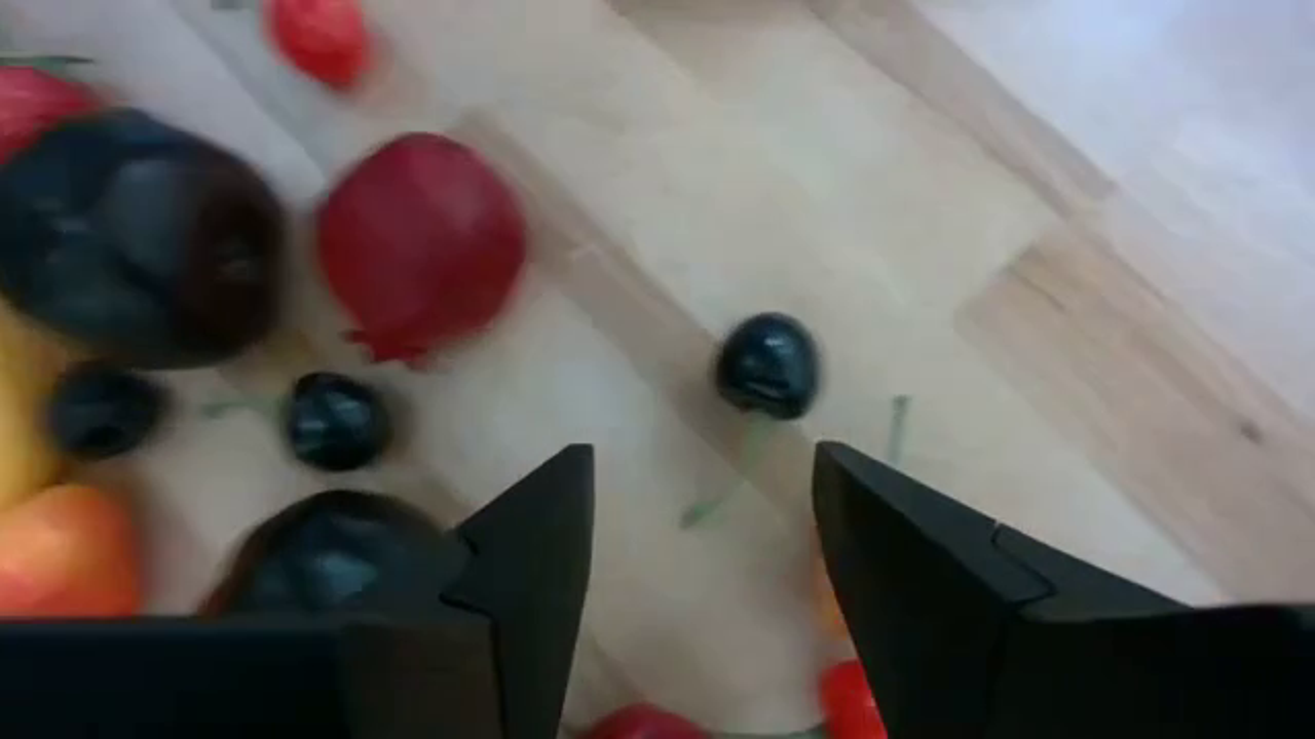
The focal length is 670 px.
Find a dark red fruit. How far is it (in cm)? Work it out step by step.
Position in the image: (422, 245)
Edges: (331, 291), (512, 195)
Apparent span = √((512 − 331)² + (291 − 195)²) = 205 px
True span ≈ 4.4 cm
Distance from the camera = focal length × true span ÷ apparent span = 670 × 4.4 ÷ 205 = 14.4 cm
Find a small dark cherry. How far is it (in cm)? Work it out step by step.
Position in the image: (765, 366)
Edges: (716, 366), (818, 366)
Apparent span = 818 − 716 = 102 px
True span ≈ 2.3 cm
Distance from the camera = focal length × true span ÷ apparent span = 670 × 2.3 ÷ 102 = 15.1 cm
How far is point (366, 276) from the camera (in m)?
0.137
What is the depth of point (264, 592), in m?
0.125
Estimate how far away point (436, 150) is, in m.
0.140
